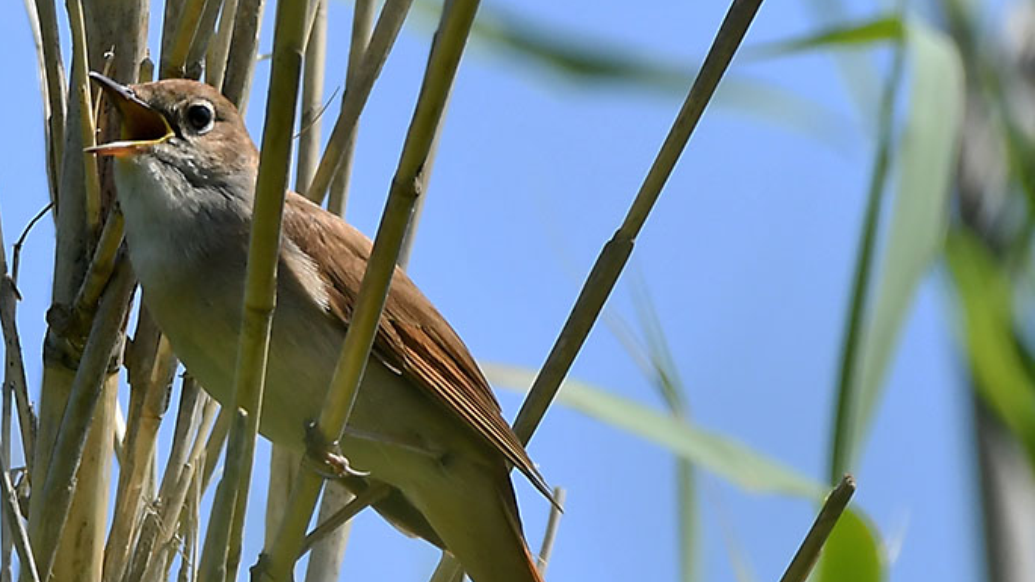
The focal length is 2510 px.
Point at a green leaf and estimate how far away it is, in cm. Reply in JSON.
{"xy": [911, 204], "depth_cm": 50.9}
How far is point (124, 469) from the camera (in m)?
0.470
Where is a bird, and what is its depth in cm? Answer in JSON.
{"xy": [398, 389], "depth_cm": 57.4}
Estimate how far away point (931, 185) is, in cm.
51.3
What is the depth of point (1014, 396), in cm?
59.9
